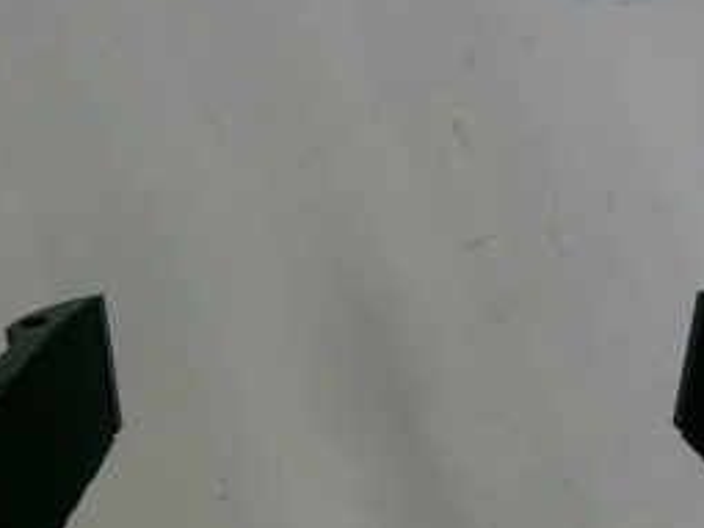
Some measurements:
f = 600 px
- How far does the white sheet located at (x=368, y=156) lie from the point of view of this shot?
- ~22.9 cm
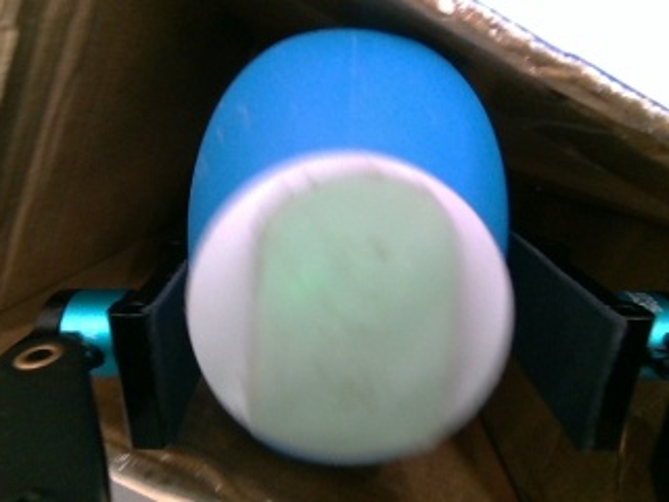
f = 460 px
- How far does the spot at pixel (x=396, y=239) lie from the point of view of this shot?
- ~6.1 cm
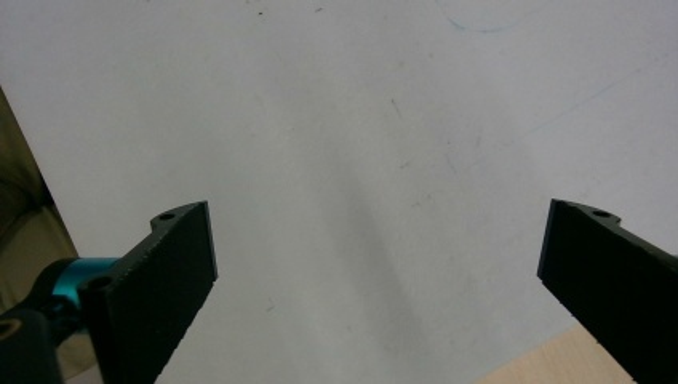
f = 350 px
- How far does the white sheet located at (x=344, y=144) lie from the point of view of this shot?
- ~23.8 cm
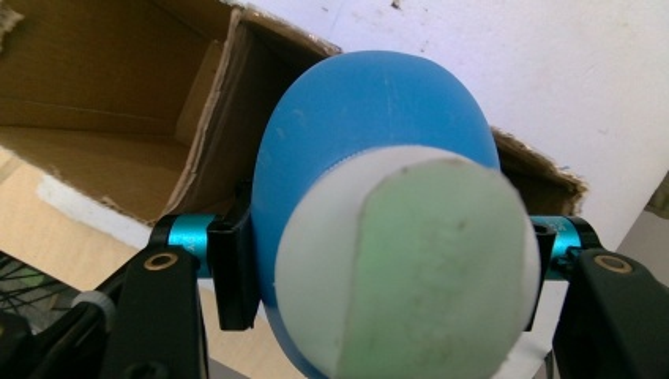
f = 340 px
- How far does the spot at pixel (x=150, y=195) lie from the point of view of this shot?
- ~17.5 cm
